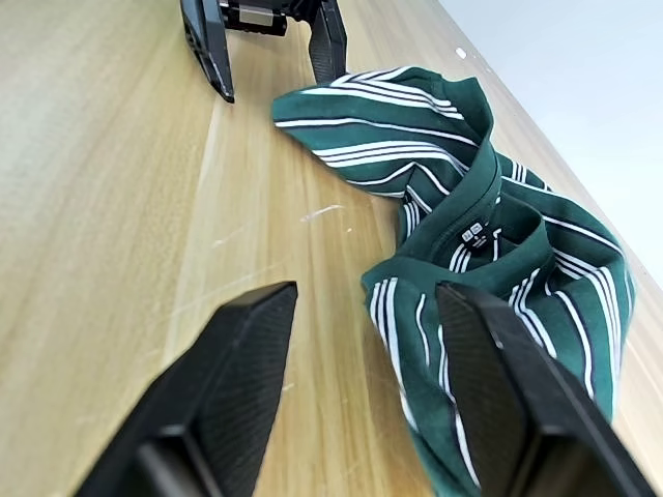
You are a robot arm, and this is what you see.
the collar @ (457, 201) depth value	21.1 cm.
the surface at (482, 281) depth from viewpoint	19.2 cm.
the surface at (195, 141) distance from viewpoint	18.7 cm.
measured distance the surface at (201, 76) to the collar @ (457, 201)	18.6 cm.
